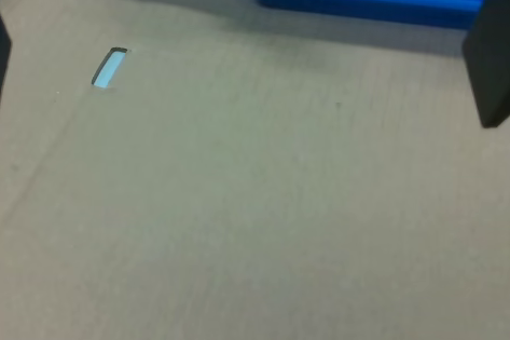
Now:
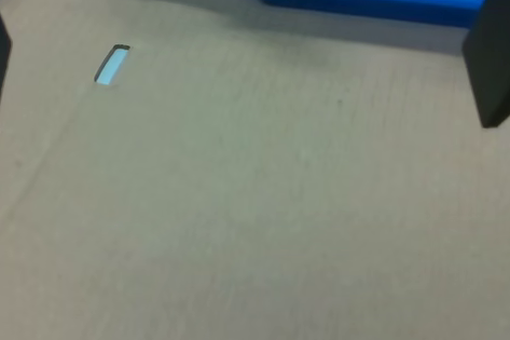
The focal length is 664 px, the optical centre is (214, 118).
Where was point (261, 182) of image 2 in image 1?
[259, 185]
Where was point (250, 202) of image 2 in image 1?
[248, 205]
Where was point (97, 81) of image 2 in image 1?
[94, 84]
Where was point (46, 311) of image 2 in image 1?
[44, 315]
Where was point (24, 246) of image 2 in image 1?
[21, 250]
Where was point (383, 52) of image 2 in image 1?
[381, 54]
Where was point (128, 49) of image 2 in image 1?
[126, 51]
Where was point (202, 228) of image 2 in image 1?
[200, 231]
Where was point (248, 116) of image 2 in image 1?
[246, 118]
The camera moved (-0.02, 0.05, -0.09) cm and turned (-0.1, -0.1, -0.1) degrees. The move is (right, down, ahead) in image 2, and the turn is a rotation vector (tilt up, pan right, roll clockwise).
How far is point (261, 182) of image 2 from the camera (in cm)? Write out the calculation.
In image 1: (259, 185)
Lens distortion: small
Corrected for the turn = (259, 185) rotated by (0.1, 0.1, 0.1) degrees = (260, 184)
Disparity in y = 184 - 182 = 2 px, too small to triangulate
Depth by eye: about 26.2 cm
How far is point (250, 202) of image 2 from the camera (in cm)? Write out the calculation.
In image 1: (248, 205)
Lens distortion: small
Corrected for the turn = (248, 205) rotated by (0.1, 0.1, 0.1) degrees = (249, 204)
Disparity in y = 204 - 202 = 2 px, too small to triangulate
Depth by eye: about 25.6 cm
